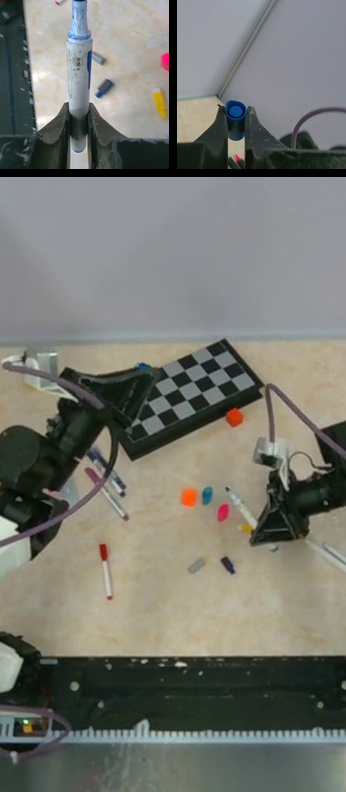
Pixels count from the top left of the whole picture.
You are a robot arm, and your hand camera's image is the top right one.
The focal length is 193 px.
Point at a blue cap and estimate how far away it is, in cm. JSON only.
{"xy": [235, 121], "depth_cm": 12.8}
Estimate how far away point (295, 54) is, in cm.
80.0
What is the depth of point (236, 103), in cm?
13.7
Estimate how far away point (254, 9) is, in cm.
80.8
